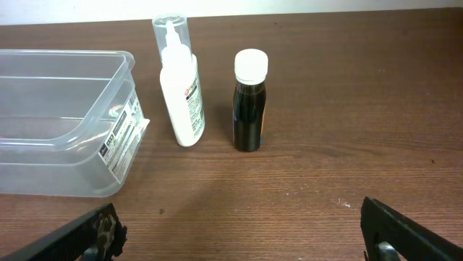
> Reading the image from right to left, which do you come to first, the white bottle at (x=179, y=77) or the white cap at (x=251, y=59)?
the white cap
> If this photo were flipped top-to-bottom, would the white cap at (x=251, y=59) be to the right or left of the white bottle at (x=179, y=77)?
right
